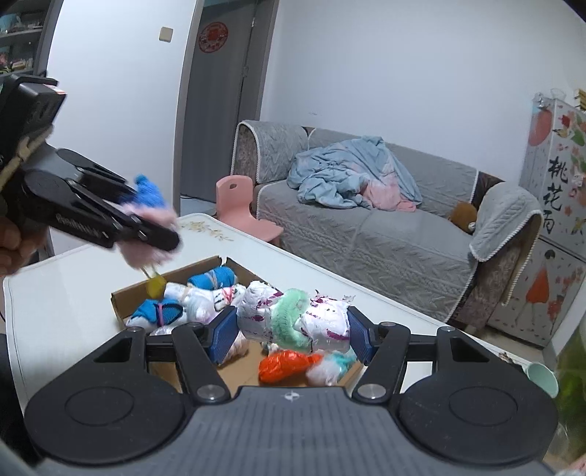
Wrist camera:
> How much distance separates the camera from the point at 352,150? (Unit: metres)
Approx. 1.55 metres.
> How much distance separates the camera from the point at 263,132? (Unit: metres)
Approx. 1.45 metres.
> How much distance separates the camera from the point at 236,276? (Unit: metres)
Approx. 0.47 metres.
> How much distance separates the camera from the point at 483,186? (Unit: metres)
Approx. 1.29 metres.
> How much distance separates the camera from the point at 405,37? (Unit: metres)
Approx. 1.32 metres.
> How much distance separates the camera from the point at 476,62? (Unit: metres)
Approx. 1.14 metres.
